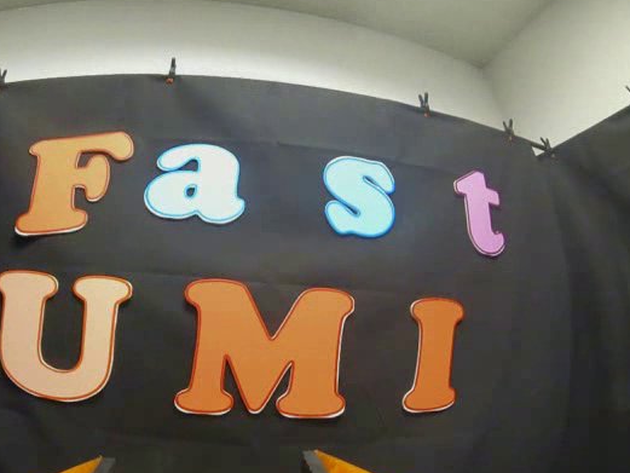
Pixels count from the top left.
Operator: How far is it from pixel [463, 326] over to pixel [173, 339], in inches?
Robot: I get 26.6in.
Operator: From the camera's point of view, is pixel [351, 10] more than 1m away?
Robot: yep
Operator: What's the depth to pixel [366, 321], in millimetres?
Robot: Maybe 814mm.
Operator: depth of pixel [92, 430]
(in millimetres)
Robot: Roughly 586mm from the viewpoint.
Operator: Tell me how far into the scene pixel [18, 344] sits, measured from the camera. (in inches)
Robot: I'd estimate 23.6in.
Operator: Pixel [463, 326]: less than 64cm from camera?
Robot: nope
